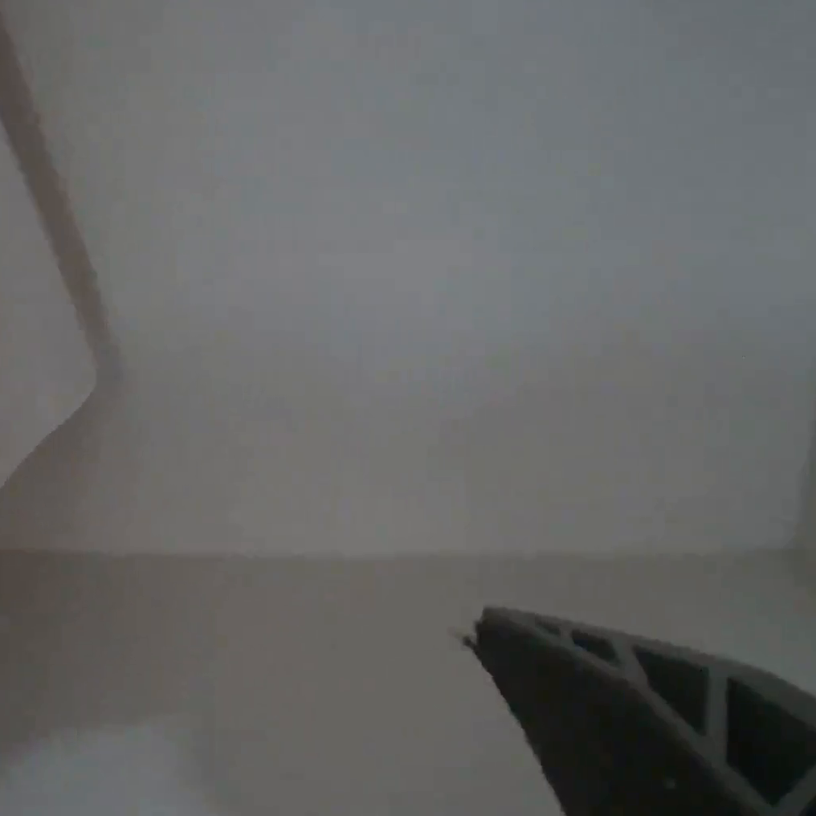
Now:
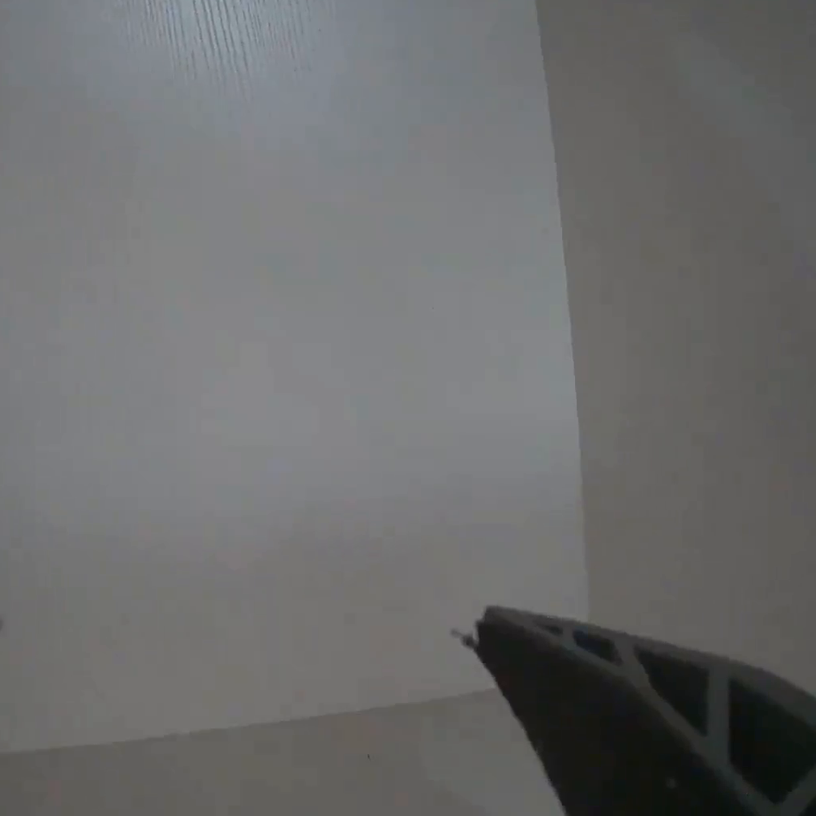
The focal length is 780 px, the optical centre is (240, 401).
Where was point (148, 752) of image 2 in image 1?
[328, 566]
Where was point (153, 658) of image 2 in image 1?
[344, 476]
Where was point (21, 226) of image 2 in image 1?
[250, 13]
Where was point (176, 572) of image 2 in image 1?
[377, 393]
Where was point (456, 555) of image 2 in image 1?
[675, 404]
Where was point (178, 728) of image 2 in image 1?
[359, 547]
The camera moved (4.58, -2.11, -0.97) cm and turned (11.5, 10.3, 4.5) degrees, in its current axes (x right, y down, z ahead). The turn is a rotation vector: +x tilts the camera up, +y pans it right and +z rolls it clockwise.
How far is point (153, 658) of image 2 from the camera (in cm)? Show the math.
Same point in image 1: (344, 476)
Lens distortion: small
Without the rotation = (344, 476) rotated by (-11.5, -10.3, -4.5) degrees = (216, 635)
Parallax in x = 216 − 153 = 63 px
Pixels from centre = 216 − 240 = -24 px
Depth = (focal length × move right − pixels from centre × move ahead) ÷ parallax = (780 × 4.58 − (-24) × (-0.97)) ÷ 63 = (3572.4 − 23.28) ÷ 63 = 3549.12 ÷ 63 = 56.3 cm
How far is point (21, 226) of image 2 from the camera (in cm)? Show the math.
Same point in image 1: (250, 13)
Lens distortion: too large to triangulate
Depth ≈ 48.3 cm
